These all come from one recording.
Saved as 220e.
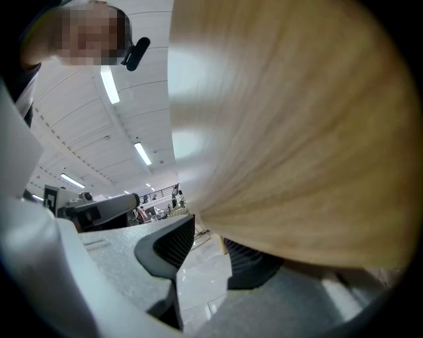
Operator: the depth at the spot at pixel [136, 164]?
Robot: Approx. 3.26 m.
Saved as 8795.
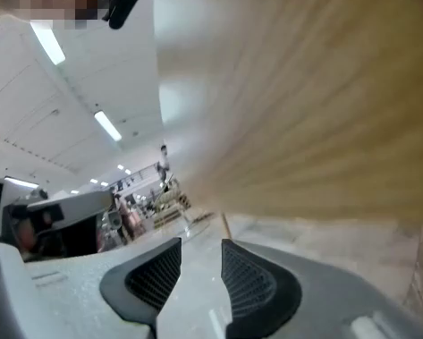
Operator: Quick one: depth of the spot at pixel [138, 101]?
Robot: Approx. 2.70 m.
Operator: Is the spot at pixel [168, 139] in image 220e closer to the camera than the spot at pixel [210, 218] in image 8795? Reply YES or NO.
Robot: NO.
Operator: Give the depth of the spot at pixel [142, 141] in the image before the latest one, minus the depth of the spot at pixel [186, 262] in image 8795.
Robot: 1.92 m.
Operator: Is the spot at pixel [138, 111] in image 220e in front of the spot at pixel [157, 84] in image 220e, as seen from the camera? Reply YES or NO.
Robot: NO.
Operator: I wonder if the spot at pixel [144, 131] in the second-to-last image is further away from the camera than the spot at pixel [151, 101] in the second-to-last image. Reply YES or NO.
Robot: YES.
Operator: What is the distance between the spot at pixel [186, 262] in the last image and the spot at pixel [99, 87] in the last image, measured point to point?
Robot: Approx. 2.96 m.
